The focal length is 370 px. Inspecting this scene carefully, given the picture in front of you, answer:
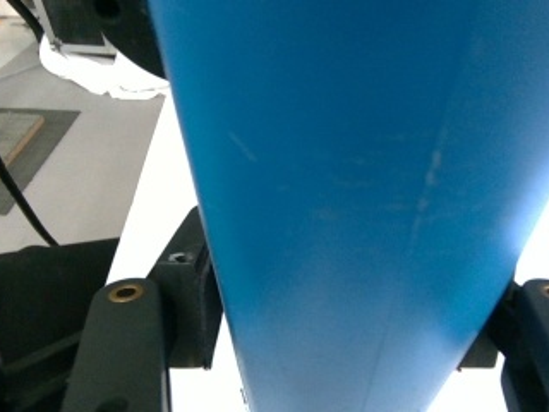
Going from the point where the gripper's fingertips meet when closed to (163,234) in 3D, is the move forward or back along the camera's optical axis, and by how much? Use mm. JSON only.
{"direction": "forward", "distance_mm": 142}

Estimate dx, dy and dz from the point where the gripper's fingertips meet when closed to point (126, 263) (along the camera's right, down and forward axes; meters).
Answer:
(-0.104, 0.030, 0.124)

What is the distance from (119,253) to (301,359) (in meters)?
0.20

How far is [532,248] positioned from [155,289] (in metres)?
0.28

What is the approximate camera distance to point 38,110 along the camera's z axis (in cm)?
162.5

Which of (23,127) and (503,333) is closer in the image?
(503,333)

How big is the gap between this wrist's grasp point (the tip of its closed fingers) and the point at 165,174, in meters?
0.21

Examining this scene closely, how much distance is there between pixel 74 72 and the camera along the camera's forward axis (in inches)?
71.16

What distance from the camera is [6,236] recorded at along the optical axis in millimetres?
1122

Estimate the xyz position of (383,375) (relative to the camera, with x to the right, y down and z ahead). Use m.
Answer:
(0.021, 0.032, 0.071)

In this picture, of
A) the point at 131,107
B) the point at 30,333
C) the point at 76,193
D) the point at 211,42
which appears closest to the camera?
the point at 211,42

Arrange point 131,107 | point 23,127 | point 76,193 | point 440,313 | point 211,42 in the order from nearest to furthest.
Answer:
point 211,42
point 440,313
point 76,193
point 23,127
point 131,107

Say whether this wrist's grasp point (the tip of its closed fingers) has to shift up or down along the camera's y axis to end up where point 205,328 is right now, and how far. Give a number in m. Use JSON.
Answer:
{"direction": "down", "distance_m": 0.018}

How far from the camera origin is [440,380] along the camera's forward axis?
0.261 feet

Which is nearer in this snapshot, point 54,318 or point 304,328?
point 304,328

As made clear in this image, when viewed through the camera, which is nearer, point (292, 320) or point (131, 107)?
point (292, 320)

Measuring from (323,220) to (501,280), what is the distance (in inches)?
1.41

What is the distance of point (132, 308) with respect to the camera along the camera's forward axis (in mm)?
66

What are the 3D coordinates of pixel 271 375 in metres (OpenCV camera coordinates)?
(0.000, 0.035, 0.076)

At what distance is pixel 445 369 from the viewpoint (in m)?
0.08

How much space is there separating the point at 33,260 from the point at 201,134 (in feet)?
1.31

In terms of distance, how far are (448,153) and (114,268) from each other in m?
0.23

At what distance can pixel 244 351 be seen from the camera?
0.08 m

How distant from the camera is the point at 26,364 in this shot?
60 millimetres

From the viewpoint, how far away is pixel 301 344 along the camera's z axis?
0.07m

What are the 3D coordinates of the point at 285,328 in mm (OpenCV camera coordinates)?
(2, 21, 64)
